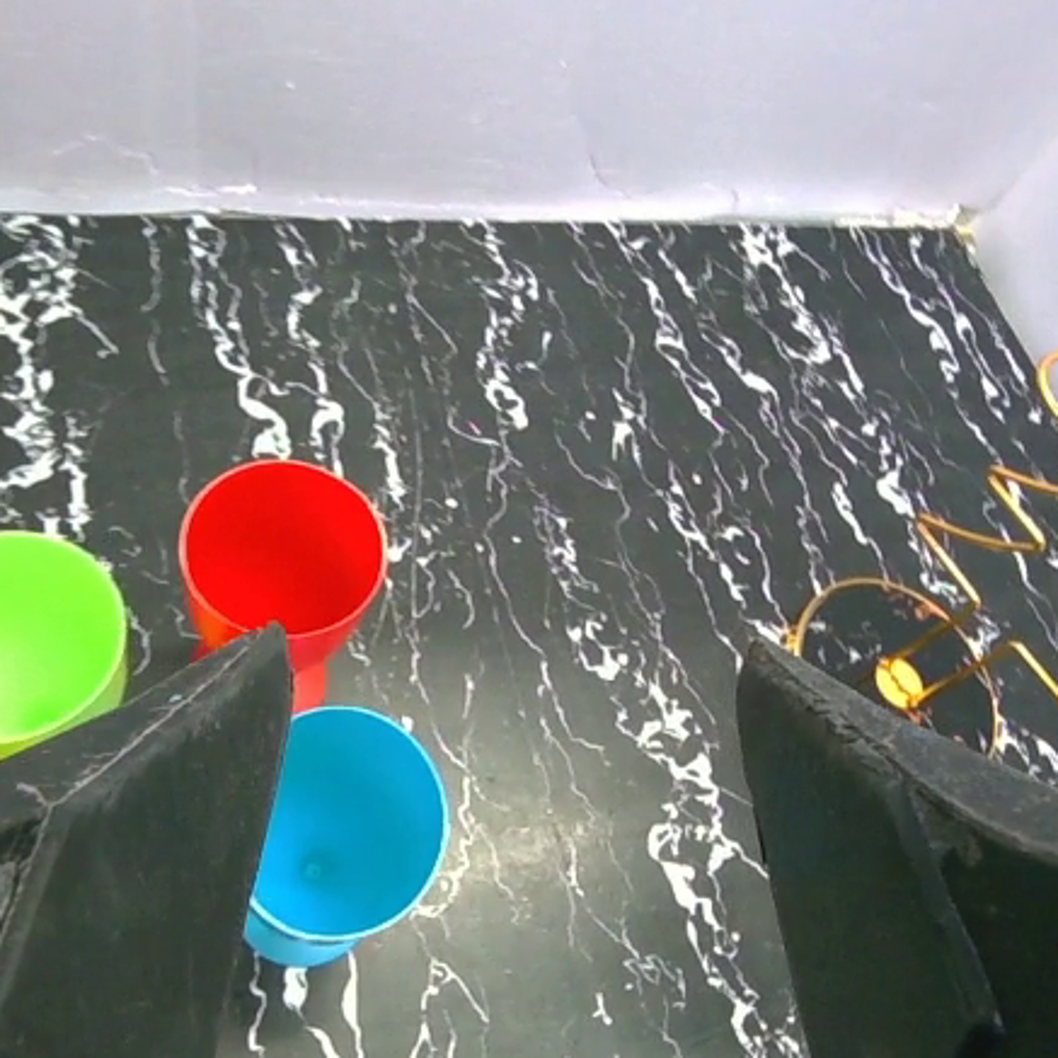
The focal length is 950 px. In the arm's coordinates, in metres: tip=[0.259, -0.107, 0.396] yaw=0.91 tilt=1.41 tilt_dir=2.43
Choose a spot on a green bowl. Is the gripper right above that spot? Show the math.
Green bowl: pixel (1, 635)
Where the gripper would land: (280, 953)
Gap right in the image ≈ -0.133 m
Gap up in the image ≈ 0.094 m
Image right, in the arm's axes = (cos(yaw), sin(yaw)) = (cos(0.91), sin(0.91)) = (0.614, 0.790)
Image up, in the arm's axes = (-sin(yaw), cos(yaw)) = (-0.790, 0.614)
Move = gap right · image right + gap up · image up = -0.133 · (0.614, 0.790) + 0.094 · (-0.790, 0.614) = (-0.156, -0.047) m
New position = tip + move = (0.259, -0.107) + (-0.156, -0.047) = (0.103, -0.154) m
Distance to move = √((-0.156)² + (-0.047)²) = 0.163 m
Lined up (within 0.02 m)? 0.163 ≥ 0.02, so no
